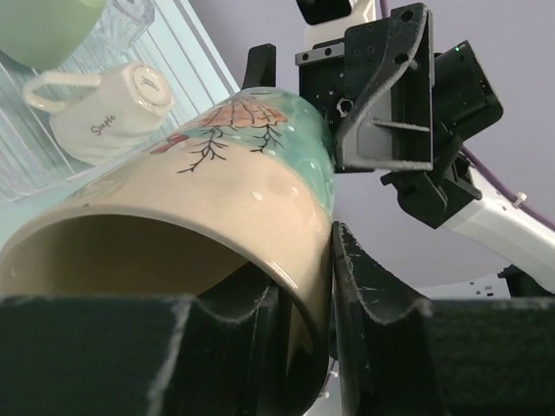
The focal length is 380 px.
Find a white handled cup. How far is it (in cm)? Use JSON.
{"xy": [103, 109], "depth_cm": 37.5}
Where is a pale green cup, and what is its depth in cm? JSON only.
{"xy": [47, 21], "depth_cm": 36.9}
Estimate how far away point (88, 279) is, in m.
0.12
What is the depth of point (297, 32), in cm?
76.3
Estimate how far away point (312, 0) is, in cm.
28.1
